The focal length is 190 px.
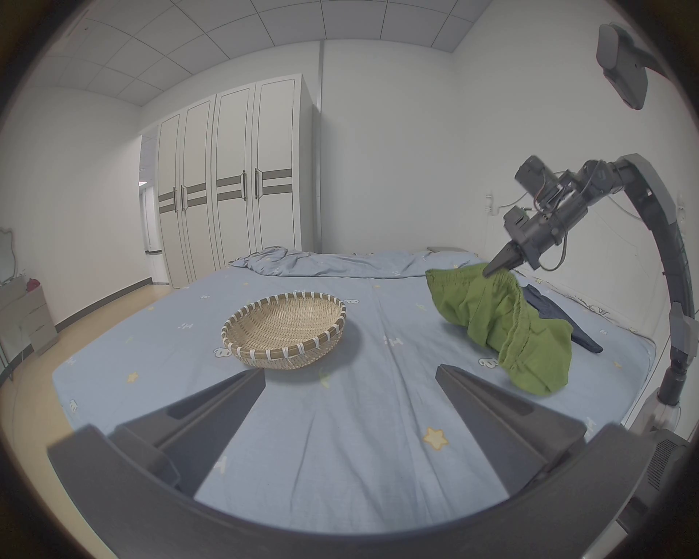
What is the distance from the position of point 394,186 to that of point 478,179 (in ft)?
2.664

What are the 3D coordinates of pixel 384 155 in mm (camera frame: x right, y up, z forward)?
(341, 1228, 1659)

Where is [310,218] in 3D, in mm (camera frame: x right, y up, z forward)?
(-373, 568, 1710)

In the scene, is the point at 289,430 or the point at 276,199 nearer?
the point at 289,430

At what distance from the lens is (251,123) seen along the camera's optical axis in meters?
1.116

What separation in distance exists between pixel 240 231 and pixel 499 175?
212.4 centimetres

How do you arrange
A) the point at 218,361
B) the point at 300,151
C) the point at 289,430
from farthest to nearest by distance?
the point at 300,151 > the point at 218,361 > the point at 289,430

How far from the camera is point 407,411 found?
0.833 ft

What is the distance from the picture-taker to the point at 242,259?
3.730 ft

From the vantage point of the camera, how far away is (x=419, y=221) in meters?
1.851

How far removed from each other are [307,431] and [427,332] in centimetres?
36.7

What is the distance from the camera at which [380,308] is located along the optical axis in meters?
0.600

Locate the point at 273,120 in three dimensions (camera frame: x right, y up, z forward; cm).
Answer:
(-58.5, 121.9, 111.9)

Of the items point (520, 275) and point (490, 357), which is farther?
point (520, 275)

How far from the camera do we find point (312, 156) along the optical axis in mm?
1628

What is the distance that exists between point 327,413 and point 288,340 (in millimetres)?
219

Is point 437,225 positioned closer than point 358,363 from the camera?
No

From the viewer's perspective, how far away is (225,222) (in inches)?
53.93

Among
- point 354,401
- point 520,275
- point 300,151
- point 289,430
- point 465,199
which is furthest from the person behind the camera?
point 465,199

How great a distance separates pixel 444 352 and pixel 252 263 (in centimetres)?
106.0

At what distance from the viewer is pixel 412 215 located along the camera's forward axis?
6.017 ft

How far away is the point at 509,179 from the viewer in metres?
1.011

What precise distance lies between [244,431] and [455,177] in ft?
7.752
